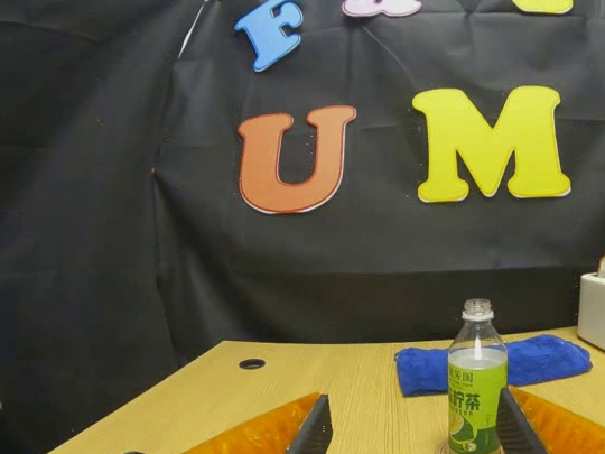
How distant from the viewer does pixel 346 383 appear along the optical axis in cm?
48.2

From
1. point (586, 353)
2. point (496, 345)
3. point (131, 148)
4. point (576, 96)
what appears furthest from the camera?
point (131, 148)

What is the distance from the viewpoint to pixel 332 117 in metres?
0.71

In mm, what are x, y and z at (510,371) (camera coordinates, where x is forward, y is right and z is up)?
(404, 285, -239)

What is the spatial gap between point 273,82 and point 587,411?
920 mm

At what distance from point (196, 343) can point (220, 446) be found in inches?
29.64

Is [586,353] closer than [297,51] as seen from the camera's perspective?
Yes

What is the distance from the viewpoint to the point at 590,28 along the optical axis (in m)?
0.52

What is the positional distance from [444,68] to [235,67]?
0.52 m

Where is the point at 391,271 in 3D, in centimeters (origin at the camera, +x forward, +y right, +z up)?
(64.3, 16.5, -9.6)

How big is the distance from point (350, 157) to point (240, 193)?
25.2 centimetres

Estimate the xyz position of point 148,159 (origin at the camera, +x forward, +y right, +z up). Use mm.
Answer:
(797, -387, 183)

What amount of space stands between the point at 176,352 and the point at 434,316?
604 mm

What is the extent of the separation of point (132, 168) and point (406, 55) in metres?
0.67

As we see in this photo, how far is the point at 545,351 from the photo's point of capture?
42.1cm

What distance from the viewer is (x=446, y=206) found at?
0.62 m

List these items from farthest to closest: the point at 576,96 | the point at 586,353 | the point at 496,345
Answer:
the point at 576,96 → the point at 586,353 → the point at 496,345

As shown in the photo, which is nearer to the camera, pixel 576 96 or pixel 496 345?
pixel 496 345

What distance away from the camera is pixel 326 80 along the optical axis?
0.73 meters

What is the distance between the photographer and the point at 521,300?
571mm

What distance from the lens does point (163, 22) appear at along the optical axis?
0.81 metres

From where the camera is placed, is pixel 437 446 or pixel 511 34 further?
pixel 511 34

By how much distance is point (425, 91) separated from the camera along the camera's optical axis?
2.103 ft
